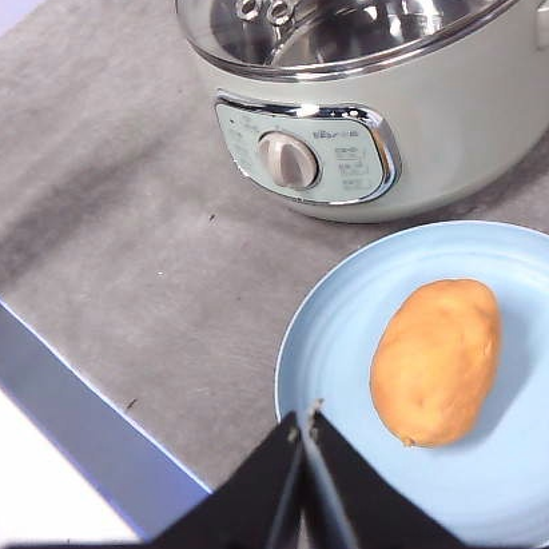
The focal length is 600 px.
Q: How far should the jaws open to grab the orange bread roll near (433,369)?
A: 0.059 meters
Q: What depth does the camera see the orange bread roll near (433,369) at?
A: 0.293 meters
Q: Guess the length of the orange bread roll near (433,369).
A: 0.093 meters
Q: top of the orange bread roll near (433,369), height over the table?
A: 0.061 meters
